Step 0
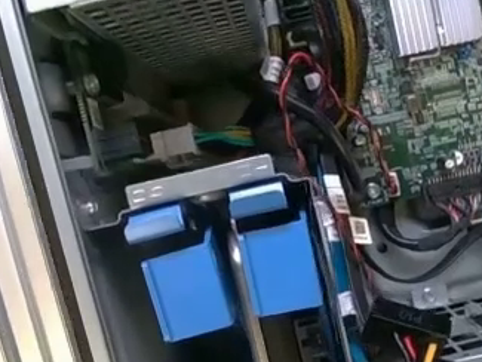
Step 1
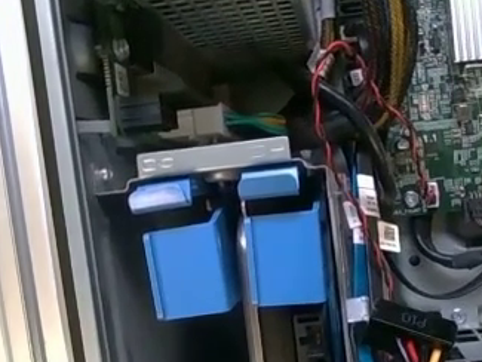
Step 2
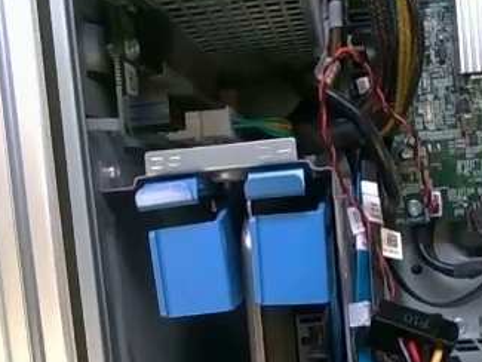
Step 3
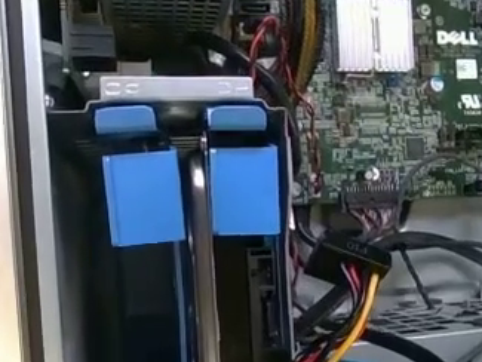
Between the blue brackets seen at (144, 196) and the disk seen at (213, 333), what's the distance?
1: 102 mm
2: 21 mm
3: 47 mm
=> 3
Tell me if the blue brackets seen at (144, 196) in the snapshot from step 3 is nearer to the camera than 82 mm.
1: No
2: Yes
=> 1
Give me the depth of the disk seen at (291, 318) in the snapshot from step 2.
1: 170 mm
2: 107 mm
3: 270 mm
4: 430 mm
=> 1
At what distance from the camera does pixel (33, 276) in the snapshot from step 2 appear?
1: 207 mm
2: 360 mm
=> 2
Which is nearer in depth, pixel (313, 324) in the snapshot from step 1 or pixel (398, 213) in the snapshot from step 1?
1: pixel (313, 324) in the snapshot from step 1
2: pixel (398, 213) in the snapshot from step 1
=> 1
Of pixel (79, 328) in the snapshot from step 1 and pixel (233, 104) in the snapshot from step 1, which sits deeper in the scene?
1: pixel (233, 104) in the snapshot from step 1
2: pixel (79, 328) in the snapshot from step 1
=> 1
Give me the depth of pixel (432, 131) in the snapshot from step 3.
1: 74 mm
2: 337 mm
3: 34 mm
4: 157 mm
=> 2
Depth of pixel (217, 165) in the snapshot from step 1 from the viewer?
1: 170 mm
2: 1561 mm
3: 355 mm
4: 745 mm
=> 1
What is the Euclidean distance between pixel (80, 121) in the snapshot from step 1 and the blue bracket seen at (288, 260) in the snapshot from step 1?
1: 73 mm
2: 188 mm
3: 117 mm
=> 1
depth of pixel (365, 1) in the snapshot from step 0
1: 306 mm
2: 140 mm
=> 1
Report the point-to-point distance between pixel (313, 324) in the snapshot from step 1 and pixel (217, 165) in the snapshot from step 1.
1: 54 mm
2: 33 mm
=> 1
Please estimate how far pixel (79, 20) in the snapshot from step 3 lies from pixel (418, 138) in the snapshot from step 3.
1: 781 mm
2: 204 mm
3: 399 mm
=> 2
